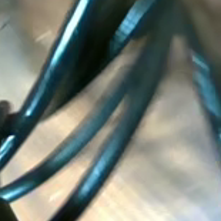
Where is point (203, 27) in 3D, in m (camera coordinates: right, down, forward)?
(0.022, -0.021, 0.125)

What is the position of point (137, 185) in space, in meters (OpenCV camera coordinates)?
(0.007, 0.023, 0.155)

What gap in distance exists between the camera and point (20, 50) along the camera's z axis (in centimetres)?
19.3

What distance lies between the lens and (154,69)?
0.429ft

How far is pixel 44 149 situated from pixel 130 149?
0.160 ft

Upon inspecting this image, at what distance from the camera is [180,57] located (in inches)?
5.20

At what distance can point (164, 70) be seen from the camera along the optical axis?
0.440 feet

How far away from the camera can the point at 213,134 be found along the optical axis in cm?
12.9

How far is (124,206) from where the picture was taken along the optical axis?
0.16 meters

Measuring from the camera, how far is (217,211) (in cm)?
13.4

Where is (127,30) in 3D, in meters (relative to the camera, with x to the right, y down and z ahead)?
(0.004, -0.021, 0.127)

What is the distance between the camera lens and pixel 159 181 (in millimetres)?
148

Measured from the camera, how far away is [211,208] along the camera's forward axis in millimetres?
135
